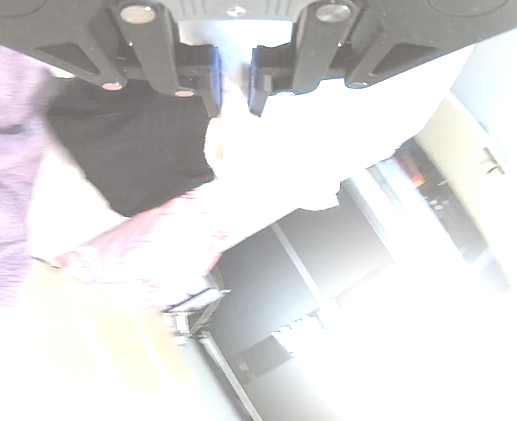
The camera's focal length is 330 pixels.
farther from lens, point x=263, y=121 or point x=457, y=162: point x=457, y=162
